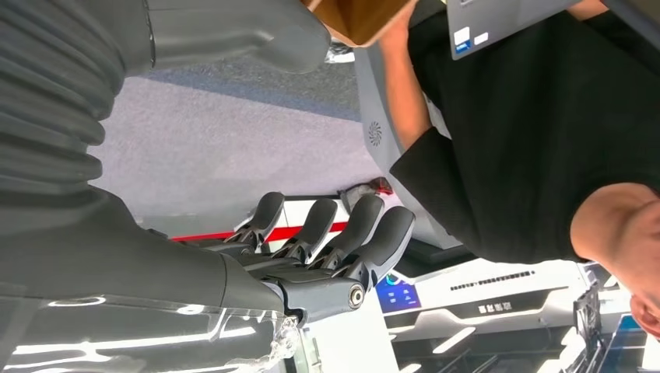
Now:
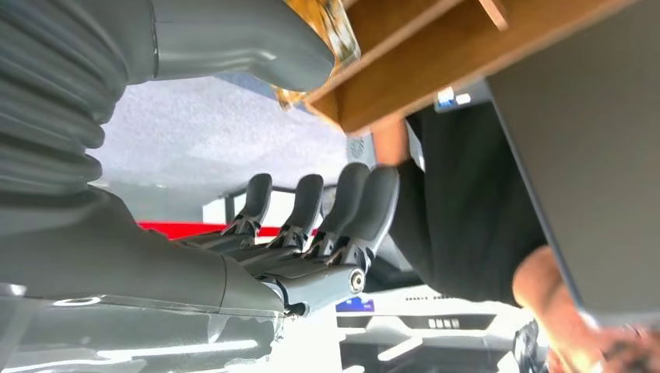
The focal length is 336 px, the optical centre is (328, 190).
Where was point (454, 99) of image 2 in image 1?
[470, 39]
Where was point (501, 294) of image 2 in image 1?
[560, 249]
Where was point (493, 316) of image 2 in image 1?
[548, 291]
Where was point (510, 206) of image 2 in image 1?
[552, 153]
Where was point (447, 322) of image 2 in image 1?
[498, 306]
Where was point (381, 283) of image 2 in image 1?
[426, 264]
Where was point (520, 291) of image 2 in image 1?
[580, 240]
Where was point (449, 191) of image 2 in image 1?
[482, 151]
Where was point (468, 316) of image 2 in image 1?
[519, 296]
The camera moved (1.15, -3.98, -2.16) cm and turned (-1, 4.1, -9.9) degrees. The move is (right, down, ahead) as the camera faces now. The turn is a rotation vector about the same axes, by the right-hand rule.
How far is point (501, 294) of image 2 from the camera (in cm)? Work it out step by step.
Match in image 1: (560, 249)
Lens distortion: small
Corrected for the turn = (560, 249) rotated by (1, -4.1, 9.9) degrees = (513, 276)
Parallax in y = 276 − 294 = -18 px
Pixels from centre = 276 − 190 = 86 px
Depth = (focal length × move down − pixels from centre × move ahead) ÷ parallax = (336 × (-3.98) − 86 × (-2.16)) ÷ (-18) = (-1337.28 − (-185.76)) ÷ (-18) = -1151.52 ÷ (-18) = 64.0 cm
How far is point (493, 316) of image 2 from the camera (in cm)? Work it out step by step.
Match in image 1: (548, 291)
Lens distortion: small
Corrected for the turn = (548, 291) rotated by (1, -4.1, 9.9) degrees = (495, 313)
Parallax in y = 313 − 316 = -3 px, too small to triangulate
Depth by eye ≈ 565.5 cm
